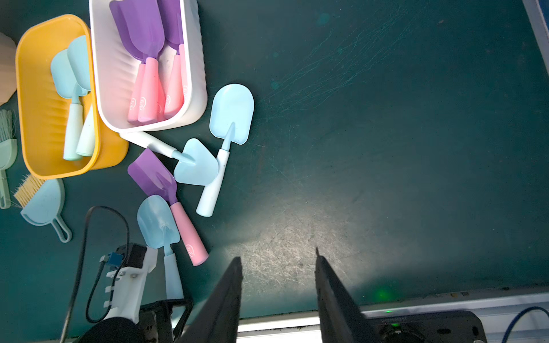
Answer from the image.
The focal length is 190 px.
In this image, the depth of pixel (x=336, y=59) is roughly 29.2 cm.
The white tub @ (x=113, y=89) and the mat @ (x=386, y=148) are 44.1 cm apart.
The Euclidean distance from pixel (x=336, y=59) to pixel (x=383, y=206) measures 21.5 cm.
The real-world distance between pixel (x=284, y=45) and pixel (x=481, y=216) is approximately 35.7 cm.
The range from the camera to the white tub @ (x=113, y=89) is 31.9 cm.
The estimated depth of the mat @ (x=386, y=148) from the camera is 27.7 cm.
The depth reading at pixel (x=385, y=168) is 27.7 cm.
